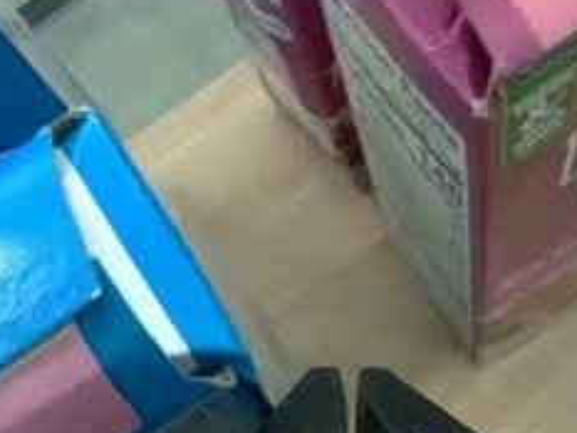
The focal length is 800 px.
pixel [466, 364] vs pixel [248, 87] closest: Pixel [466, 364].
pixel [338, 112] z distance from camera: 17.7 centimeters.
pixel [142, 409] depth (from camera): 8.6 centimeters.
nearer item, pixel [177, 389] vs pixel [221, 50]: Pixel [177, 389].
distance pixel [177, 389] to pixel [466, 364]: 12.2 centimeters.
pixel [565, 409] depth from viewpoint: 18.5 centimeters.
estimated 3D distance, pixel [142, 409] to pixel [221, 50]: 145.8 centimeters.
